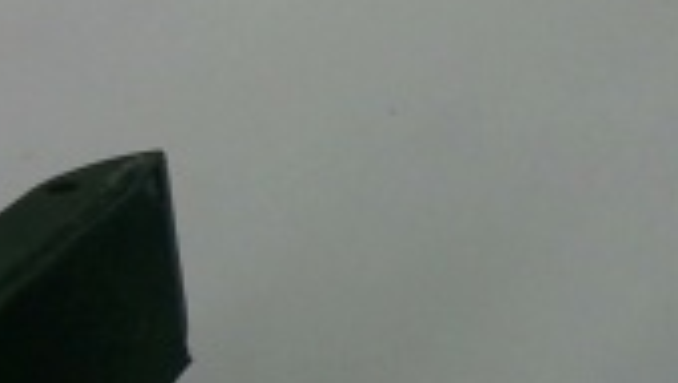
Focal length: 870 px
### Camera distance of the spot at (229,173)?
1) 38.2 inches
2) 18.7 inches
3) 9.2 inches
3)

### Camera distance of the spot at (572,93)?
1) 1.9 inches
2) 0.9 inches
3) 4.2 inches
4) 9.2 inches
4)

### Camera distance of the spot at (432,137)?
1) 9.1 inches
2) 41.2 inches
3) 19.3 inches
1)

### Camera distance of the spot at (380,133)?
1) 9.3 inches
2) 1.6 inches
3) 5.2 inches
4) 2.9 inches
1)

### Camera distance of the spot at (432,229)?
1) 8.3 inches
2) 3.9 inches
1)

